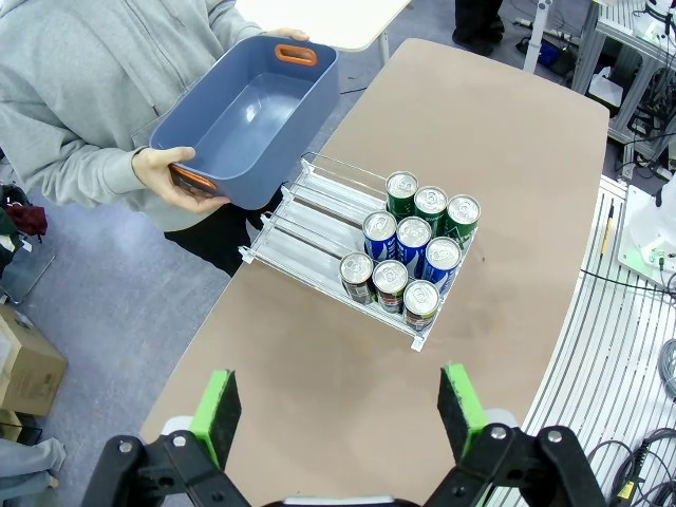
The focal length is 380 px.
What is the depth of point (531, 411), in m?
0.65
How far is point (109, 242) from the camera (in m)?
1.92
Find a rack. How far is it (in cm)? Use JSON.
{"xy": [313, 229], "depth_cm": 73.2}
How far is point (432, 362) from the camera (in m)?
0.61
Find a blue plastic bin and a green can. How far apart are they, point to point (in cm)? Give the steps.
Blue plastic bin: at (251, 115), depth ≈ 60.7 cm
Green can: at (430, 200), depth ≈ 56.8 cm
Difference across the image ≈ 32.7 cm
Depth difference = 60.7 − 56.8 = 3.9 cm
Distance = √(difference across the image² + depth difference²) = √(32.7² + 3.9²) = 32.9 cm
